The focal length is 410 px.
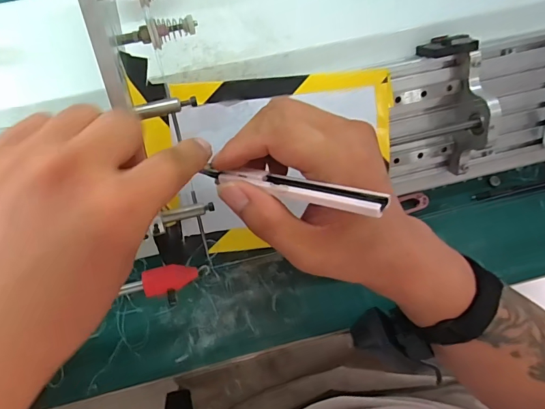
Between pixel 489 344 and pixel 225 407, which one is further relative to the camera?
pixel 225 407

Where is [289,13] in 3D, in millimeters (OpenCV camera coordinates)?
(13, -173, 376)

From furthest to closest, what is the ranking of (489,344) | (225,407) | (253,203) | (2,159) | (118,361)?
(225,407) > (118,361) > (489,344) > (253,203) > (2,159)

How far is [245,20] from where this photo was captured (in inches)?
14.65

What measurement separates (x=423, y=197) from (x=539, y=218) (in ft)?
0.455

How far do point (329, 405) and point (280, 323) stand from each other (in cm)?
15.5

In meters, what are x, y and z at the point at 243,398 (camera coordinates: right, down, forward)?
(-0.038, 0.238, 0.498)

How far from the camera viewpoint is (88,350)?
1.282 ft

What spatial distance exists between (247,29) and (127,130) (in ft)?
0.662

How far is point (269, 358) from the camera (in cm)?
53.1

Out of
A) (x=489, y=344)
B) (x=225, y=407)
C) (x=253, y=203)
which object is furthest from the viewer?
(x=225, y=407)

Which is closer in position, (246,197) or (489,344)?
(246,197)

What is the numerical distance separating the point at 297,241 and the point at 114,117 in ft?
0.398

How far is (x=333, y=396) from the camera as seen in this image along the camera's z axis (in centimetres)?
51.8

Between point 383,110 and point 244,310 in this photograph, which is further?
point 244,310

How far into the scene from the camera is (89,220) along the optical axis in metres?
0.170

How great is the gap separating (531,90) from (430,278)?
10.93 inches

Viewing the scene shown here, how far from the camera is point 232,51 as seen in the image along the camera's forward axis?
0.359m

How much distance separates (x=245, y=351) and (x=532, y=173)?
0.375 metres

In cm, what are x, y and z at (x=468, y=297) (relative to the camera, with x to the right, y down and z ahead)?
(13.4, 6.4, 29.6)

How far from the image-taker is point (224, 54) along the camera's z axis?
357 mm

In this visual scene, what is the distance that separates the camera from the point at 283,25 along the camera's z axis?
14.62 inches

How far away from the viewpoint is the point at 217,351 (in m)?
0.395
